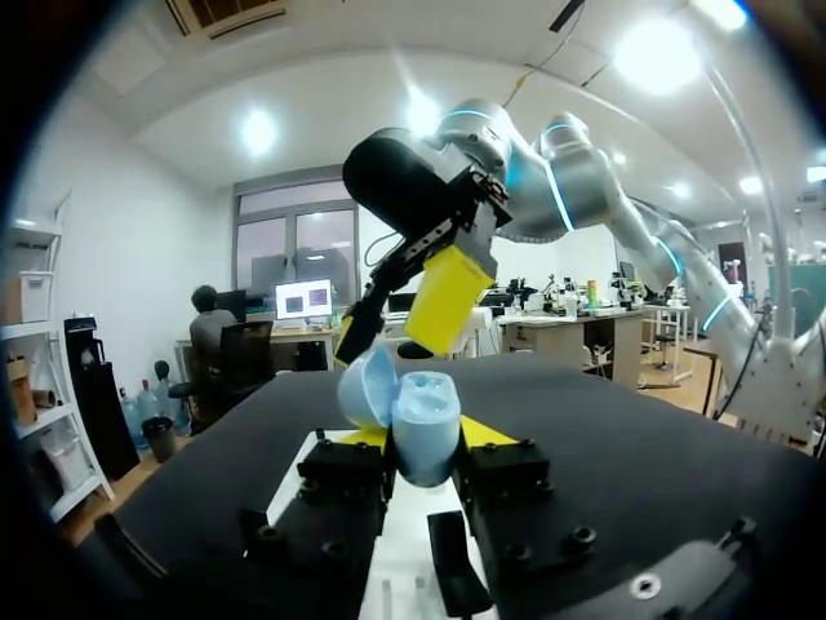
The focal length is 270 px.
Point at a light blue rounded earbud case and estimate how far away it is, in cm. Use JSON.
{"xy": [425, 425], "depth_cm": 10.1}
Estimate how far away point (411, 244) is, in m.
0.205
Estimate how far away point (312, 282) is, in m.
2.298
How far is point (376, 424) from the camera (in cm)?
11.0
